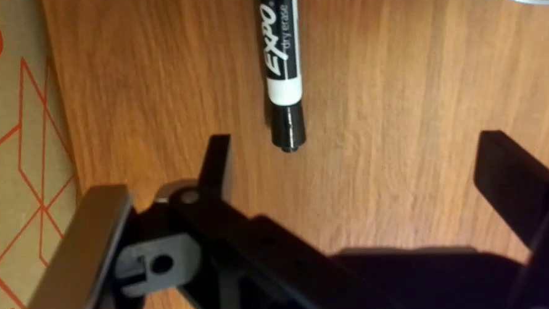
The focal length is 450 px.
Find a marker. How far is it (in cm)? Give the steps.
Location: (278, 21)
Edges: (261, 27), (298, 24)
Apparent size = √((298 - 261)² + (27 - 24)²) = 37 px
Physical size ≈ 1.7 cm
Depth = focal length × physical size / apparent size = 450 × 1.7 / 37 = 20.7 cm
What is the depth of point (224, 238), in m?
0.093
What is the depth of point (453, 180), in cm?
25.5
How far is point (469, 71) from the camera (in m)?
0.229
